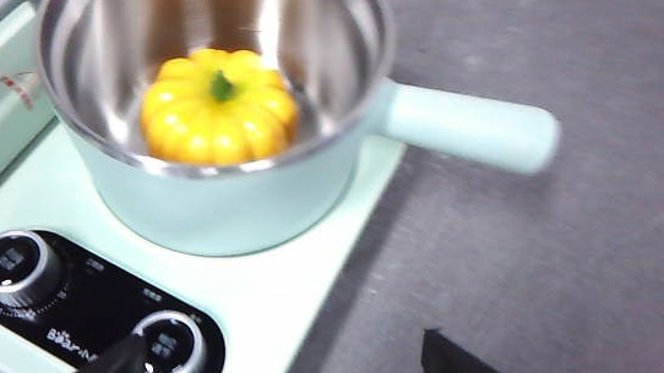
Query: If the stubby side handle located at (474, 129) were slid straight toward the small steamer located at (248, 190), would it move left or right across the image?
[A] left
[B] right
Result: A
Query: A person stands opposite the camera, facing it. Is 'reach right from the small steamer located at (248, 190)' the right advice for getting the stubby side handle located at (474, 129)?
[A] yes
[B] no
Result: B
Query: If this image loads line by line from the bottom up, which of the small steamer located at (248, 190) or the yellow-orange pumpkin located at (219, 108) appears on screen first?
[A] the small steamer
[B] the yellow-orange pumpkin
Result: A
